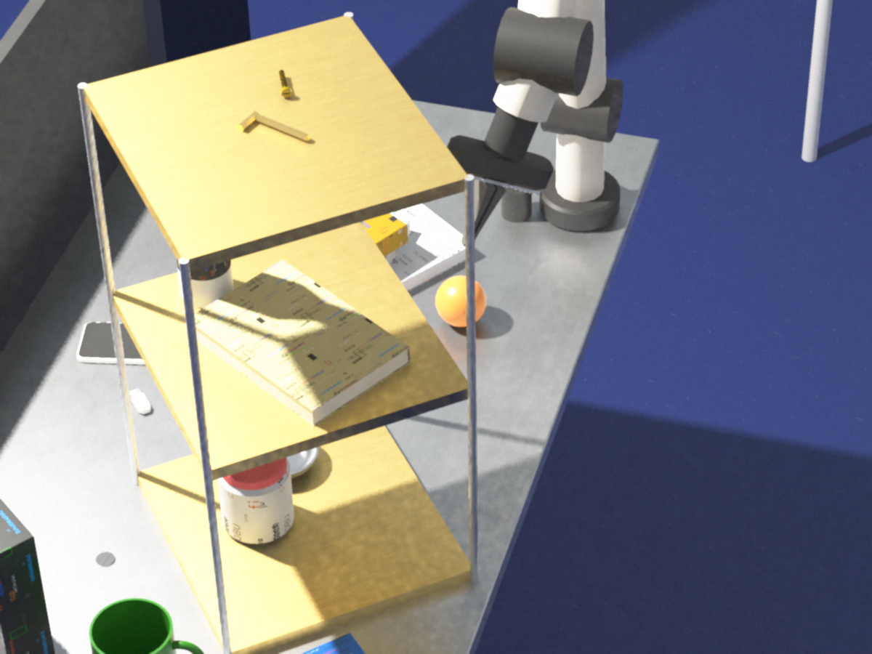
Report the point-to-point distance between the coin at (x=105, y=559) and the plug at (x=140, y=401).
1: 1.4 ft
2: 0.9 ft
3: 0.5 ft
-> 2: 0.9 ft
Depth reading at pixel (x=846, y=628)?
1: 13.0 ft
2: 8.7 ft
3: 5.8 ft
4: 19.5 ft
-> 1: 13.0 ft
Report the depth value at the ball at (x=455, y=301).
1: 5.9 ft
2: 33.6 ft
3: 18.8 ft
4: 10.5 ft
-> 4: 10.5 ft
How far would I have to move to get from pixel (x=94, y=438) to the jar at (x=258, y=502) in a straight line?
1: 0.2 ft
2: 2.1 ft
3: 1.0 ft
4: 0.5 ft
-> 3: 1.0 ft
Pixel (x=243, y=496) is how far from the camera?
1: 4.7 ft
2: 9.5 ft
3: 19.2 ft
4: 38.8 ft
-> 2: 9.5 ft
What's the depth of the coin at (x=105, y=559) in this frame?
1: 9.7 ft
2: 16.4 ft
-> 1: 9.7 ft
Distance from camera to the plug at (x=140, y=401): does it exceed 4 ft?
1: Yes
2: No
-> 1: Yes
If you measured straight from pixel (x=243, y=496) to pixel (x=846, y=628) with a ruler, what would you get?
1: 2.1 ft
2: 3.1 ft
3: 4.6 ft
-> 3: 4.6 ft
